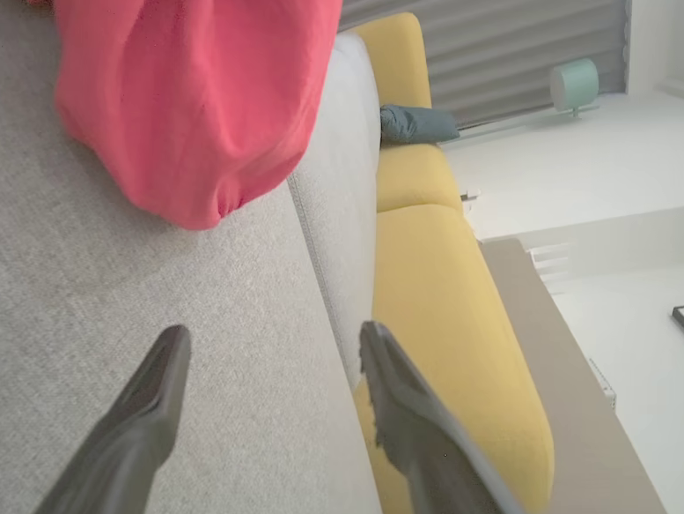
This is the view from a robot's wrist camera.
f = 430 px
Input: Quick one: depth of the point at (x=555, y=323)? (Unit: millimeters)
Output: 1414 mm
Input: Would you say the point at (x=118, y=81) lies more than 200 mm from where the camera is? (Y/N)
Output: N
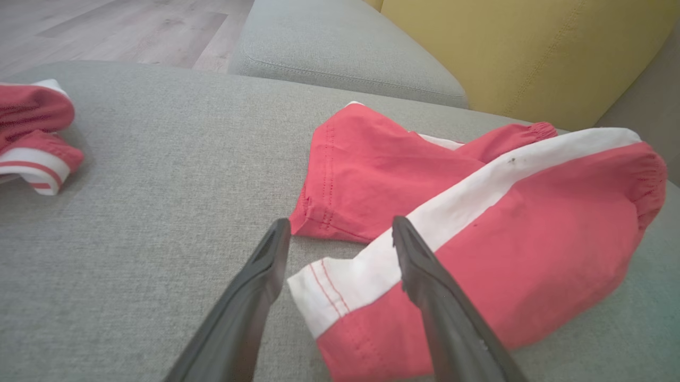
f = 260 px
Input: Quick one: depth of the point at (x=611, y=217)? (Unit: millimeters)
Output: 168 mm
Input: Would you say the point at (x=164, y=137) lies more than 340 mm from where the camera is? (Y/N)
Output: N
